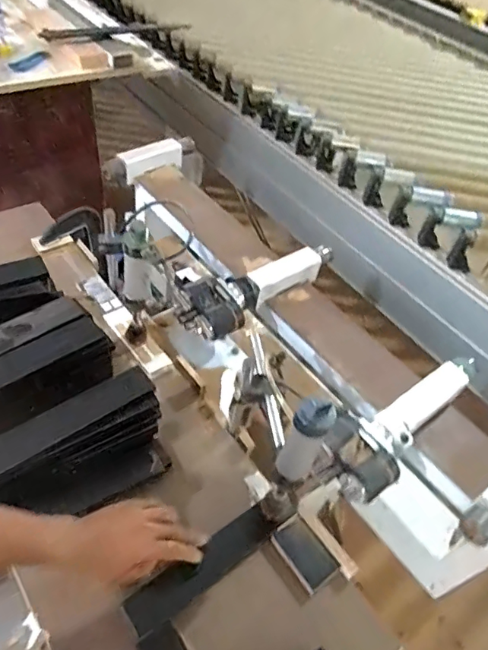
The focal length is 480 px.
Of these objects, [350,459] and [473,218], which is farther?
[473,218]

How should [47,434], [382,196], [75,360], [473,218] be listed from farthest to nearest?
[382,196] > [473,218] > [75,360] > [47,434]

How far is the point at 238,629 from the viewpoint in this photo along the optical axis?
0.684 m

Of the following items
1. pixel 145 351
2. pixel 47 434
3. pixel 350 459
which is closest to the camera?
pixel 47 434

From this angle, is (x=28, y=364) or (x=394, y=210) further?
(x=394, y=210)

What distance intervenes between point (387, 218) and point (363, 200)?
0.419ft

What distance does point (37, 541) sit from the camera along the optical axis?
22.24 inches

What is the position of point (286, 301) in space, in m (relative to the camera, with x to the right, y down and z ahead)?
(0.102, -0.056, 1.164)

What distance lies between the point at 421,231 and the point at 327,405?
3.291 feet

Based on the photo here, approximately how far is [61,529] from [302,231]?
1750 mm

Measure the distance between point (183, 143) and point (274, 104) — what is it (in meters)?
0.381

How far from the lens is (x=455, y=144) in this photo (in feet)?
6.260

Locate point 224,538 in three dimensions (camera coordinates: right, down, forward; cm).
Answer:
(-3.0, 33.0, 74.5)

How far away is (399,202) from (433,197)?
97 mm

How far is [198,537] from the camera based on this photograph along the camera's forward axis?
27.45 inches

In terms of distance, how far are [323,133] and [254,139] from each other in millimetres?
383

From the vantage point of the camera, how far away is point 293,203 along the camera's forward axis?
2.030 meters

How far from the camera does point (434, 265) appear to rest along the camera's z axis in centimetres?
139.9

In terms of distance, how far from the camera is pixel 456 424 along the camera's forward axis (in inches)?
39.61

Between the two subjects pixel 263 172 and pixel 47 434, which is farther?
pixel 263 172

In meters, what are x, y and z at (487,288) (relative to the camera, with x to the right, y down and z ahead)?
(0.667, -0.099, 1.322)

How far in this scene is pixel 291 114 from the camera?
1.657m

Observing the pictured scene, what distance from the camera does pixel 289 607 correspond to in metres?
0.697
